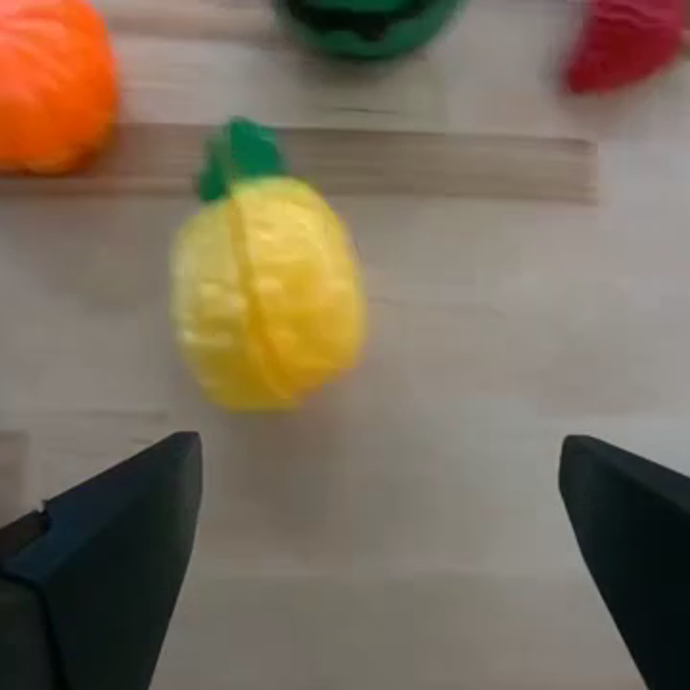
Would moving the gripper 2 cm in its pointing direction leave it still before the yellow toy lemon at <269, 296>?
yep

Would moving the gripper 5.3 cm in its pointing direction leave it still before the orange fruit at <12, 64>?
yep

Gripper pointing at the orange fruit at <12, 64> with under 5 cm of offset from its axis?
nope

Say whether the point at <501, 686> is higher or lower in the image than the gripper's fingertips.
lower

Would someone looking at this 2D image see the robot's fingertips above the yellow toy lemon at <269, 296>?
nope

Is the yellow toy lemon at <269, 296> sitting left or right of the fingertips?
left

